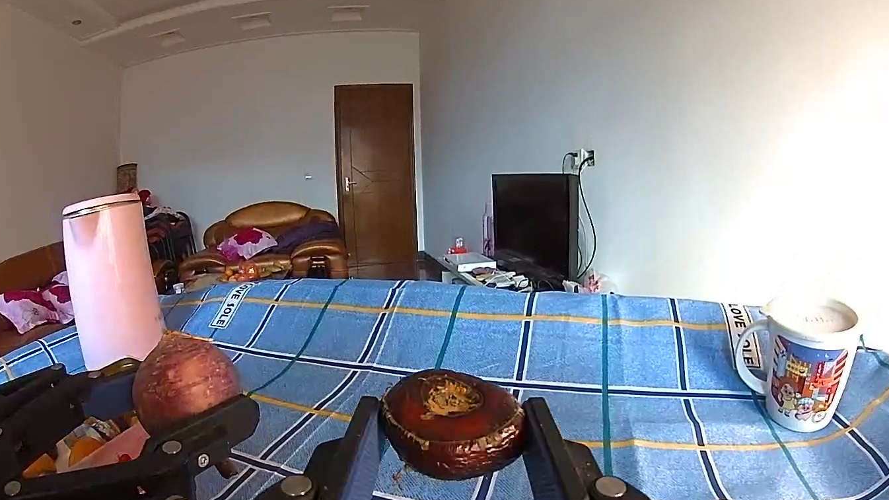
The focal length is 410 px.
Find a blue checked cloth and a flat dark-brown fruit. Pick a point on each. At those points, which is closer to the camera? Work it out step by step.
Blue checked cloth: pixel (658, 471), depth ≈ 22.6 cm
Flat dark-brown fruit: pixel (455, 423), depth ≈ 10.4 cm
Comparison: 10.4 < 22.6
Closer to the camera: flat dark-brown fruit
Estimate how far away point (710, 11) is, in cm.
81.6
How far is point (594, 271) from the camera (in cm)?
160.1
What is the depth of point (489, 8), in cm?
221.9
